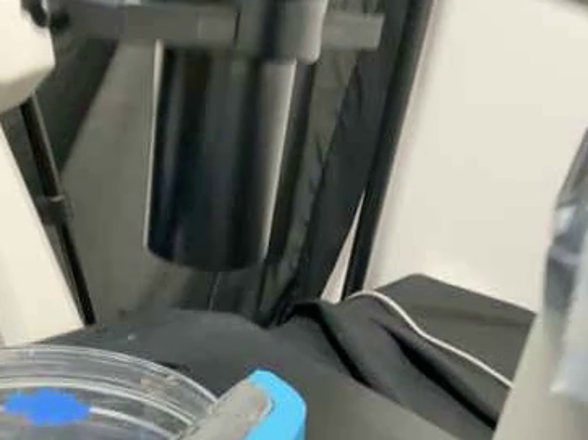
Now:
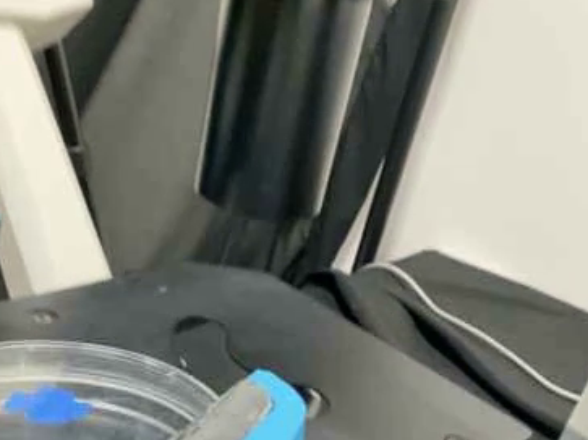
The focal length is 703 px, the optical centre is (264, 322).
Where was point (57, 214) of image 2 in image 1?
[26, 269]
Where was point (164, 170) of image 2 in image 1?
hidden
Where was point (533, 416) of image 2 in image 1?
hidden
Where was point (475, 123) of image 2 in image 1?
[452, 150]
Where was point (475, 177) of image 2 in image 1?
[455, 202]
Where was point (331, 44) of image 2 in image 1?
[256, 107]
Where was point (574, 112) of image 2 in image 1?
[546, 135]
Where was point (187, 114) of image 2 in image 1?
hidden
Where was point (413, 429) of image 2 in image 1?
out of view
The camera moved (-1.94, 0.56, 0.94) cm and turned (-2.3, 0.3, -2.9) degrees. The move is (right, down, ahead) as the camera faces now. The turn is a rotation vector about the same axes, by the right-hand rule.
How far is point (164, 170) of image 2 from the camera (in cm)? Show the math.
Match in image 1: hidden, so can't triangulate
Depth by eye ≈ 100.1 cm
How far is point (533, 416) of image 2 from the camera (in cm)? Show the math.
Match in image 1: hidden, so can't triangulate
Depth by eye ≈ 67.3 cm
